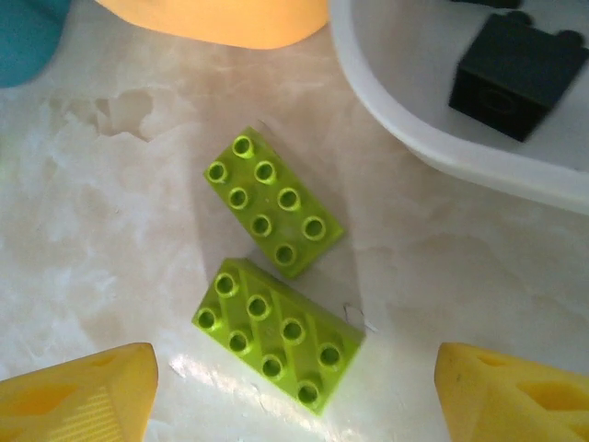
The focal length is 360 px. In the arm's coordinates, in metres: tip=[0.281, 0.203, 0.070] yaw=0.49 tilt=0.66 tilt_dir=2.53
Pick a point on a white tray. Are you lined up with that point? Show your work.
White tray: at (414, 138)
Where the gripper would land if lowered vertically: (332, 335)
Offset right in the picture ≈ 0.031 m
Offset up in the picture ≈ 0.054 m
Picture right, in the arm's axes = (cos(yaw), sin(yaw)) = (cos(0.49), sin(0.49)) = (0.882, 0.471)
Picture up, in the arm's axes = (-sin(yaw), cos(yaw)) = (-0.471, 0.882)
Move = offset right × picture right + offset up × picture up = 0.031 × (0.882, 0.471) + 0.054 × (-0.471, 0.882) = (0.002, 0.062) m
Target = tip + move = (0.281, 0.203) + (0.002, 0.062) = (0.283, 0.265) m
Distance to move = √(0.002² + 0.062²) = 0.062 m
Lined up (within 0.02 m)? 0.062 ≥ 0.02, so no
